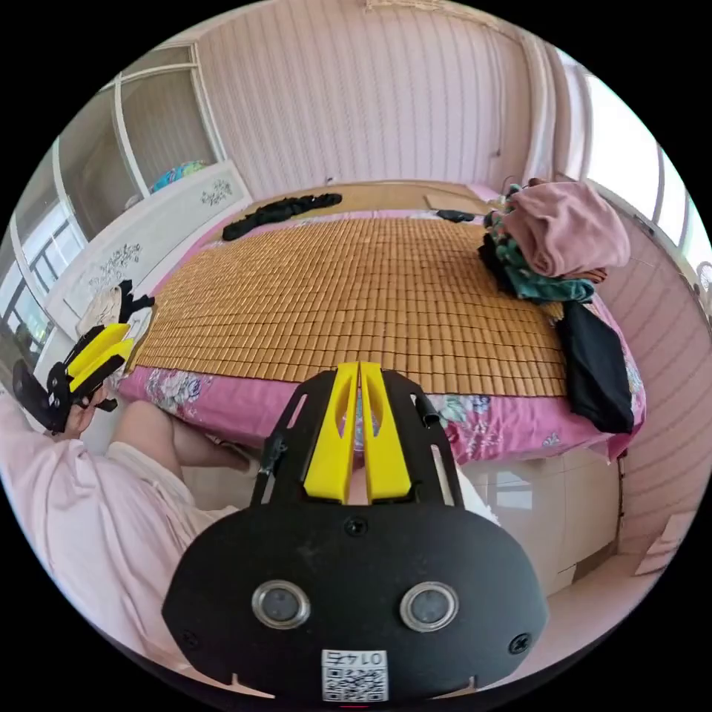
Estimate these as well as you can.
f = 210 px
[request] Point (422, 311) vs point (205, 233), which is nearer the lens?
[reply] Point (422, 311).
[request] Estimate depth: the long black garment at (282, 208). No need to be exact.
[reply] 977 millimeters.
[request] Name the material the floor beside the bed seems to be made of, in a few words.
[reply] Glossy ceramic tile
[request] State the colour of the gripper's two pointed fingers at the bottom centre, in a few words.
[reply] Bright yellow
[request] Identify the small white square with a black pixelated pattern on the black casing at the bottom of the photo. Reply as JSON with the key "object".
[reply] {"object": "QR code label"}
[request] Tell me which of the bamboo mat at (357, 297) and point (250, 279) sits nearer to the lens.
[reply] The bamboo mat at (357, 297).
